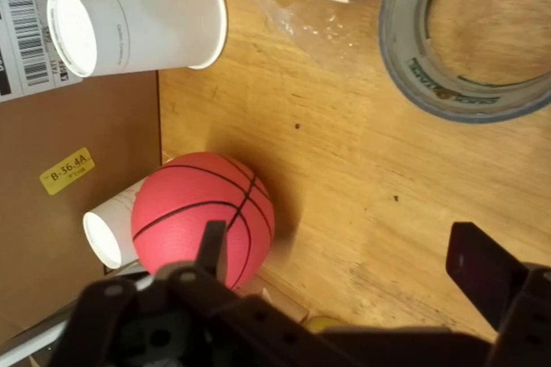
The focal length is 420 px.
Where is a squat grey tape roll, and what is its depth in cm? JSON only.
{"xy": [403, 45], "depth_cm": 21.3}
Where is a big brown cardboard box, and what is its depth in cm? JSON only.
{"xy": [25, 198], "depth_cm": 35.3}
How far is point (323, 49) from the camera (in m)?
0.286
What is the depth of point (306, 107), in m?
0.314
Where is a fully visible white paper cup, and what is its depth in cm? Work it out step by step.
Location: (139, 24)
Edges: (49, 28), (227, 15)
Span in the image = √((227 - 49)² + (28 - 15)²) = 178 px
Physical span ≈ 13.0 cm
Depth = focal length · physical span / span in the image = 420 · 13.0 / 178 = 30.7 cm
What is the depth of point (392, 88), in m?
0.266
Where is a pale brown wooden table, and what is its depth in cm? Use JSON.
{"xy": [349, 152], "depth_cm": 30.4}
